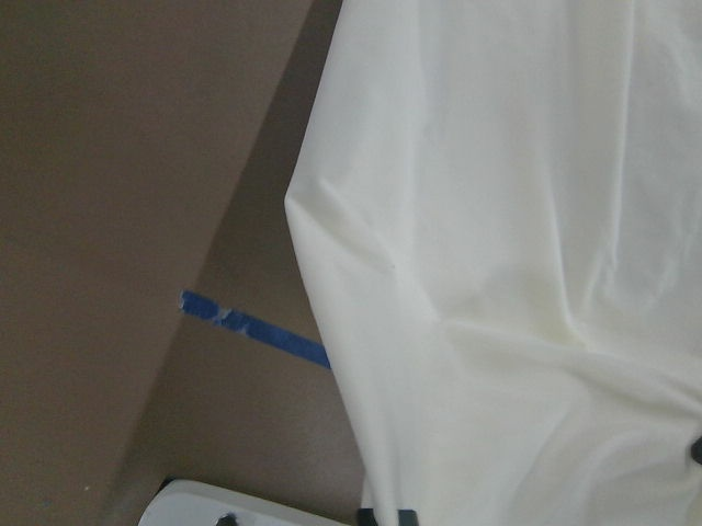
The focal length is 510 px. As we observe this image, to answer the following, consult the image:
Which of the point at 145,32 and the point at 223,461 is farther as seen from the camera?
the point at 223,461

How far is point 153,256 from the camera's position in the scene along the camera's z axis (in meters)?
0.245

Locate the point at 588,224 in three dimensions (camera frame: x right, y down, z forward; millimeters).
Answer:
(134, -24, 289)

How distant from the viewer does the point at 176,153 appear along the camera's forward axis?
0.796 feet

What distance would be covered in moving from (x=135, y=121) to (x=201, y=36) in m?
0.050

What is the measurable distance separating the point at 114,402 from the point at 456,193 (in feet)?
0.662

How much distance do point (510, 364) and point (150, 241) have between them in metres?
0.198

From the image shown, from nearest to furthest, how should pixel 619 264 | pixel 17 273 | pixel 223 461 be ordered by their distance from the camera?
pixel 17 273 → pixel 223 461 → pixel 619 264

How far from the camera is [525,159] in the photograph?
27.6 cm

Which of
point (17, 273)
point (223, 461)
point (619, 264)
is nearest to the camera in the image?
point (17, 273)

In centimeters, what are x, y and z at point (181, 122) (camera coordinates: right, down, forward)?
(-8.0, -6.8, 24.2)

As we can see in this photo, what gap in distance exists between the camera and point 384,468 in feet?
0.517

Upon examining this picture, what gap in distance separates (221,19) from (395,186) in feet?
0.376

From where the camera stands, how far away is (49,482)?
245 mm

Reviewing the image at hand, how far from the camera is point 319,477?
0.277 m

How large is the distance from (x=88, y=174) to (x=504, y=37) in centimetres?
21.8

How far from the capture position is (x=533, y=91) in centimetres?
27.4

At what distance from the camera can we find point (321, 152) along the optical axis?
9.27 inches

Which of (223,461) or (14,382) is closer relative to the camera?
(14,382)

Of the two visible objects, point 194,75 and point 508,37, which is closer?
point 194,75

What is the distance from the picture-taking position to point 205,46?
0.790 feet

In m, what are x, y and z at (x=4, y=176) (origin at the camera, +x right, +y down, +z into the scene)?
(-0.155, -0.040, 0.227)
